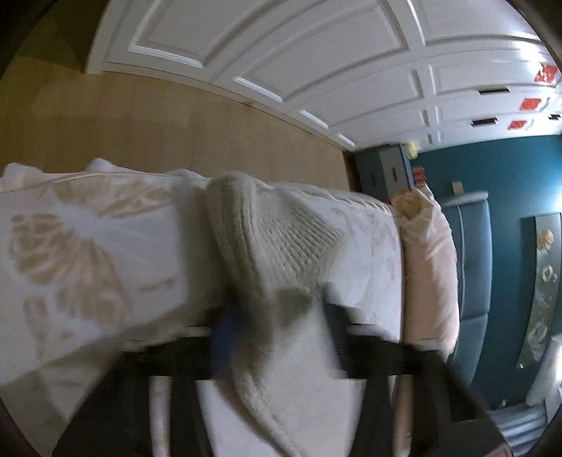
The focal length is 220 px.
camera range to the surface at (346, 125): 109 cm
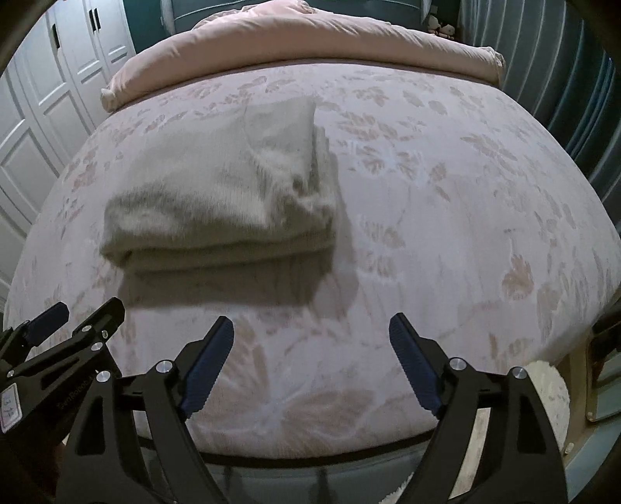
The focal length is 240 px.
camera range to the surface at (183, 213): 18 cm
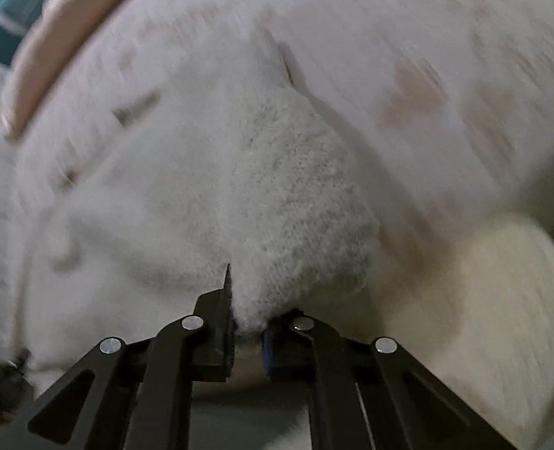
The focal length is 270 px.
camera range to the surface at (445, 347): 12 cm
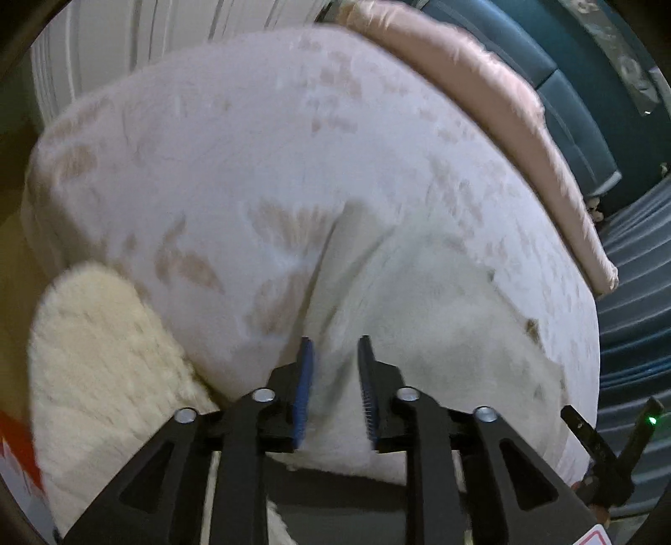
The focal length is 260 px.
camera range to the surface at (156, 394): 13 cm
